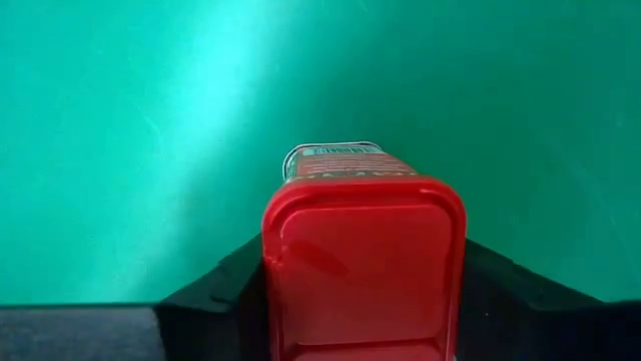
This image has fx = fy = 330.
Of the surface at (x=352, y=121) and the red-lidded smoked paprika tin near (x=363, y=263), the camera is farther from the surface at (x=352, y=121).
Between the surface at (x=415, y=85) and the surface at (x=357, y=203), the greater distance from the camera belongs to the surface at (x=415, y=85).
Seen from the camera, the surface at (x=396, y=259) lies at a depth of 7.6 cm.
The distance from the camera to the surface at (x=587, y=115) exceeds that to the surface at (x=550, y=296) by 10.3 cm.
